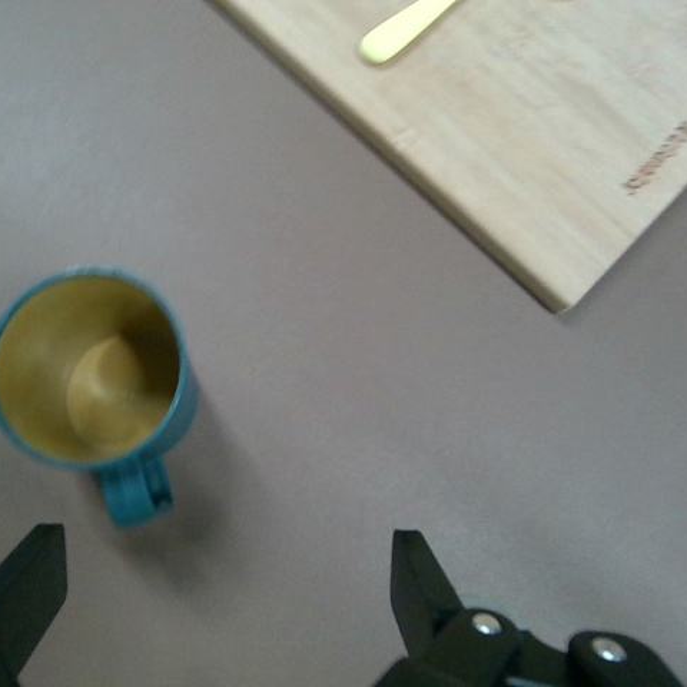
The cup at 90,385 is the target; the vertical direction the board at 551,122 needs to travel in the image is down.
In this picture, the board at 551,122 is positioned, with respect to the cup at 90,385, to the right.
